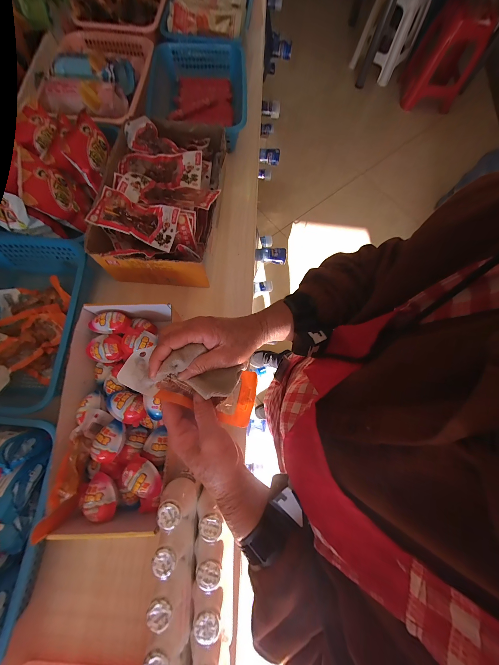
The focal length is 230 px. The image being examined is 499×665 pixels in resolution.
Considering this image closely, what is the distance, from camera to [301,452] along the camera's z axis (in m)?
0.227

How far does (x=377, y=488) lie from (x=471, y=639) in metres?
0.069

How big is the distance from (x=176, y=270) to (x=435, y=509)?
0.487 metres

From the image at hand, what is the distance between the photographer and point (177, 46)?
666mm

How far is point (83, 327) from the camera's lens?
1.435 ft

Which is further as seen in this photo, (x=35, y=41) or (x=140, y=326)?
(x=35, y=41)

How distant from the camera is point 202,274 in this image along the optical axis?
0.493 metres

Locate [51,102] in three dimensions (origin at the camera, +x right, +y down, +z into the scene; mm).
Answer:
(-478, -555, 564)

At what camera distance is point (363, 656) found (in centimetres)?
15.5

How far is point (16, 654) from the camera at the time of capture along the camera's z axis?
358 millimetres

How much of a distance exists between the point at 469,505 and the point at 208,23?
115.5cm

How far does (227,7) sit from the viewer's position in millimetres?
740

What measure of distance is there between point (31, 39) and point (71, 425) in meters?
0.963

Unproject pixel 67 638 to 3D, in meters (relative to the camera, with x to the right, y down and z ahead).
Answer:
(-0.292, 0.492, 0.374)

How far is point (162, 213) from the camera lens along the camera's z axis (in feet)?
1.482

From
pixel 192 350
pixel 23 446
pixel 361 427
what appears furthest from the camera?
pixel 23 446

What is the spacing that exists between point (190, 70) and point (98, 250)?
2.097 feet

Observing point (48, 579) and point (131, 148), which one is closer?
point (48, 579)

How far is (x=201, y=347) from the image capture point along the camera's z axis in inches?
11.37

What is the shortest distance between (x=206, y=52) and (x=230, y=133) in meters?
0.325

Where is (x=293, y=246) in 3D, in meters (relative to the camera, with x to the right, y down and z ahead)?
(0.314, -0.612, 1.656)

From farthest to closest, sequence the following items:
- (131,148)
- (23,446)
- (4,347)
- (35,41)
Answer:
1. (35,41)
2. (131,148)
3. (4,347)
4. (23,446)
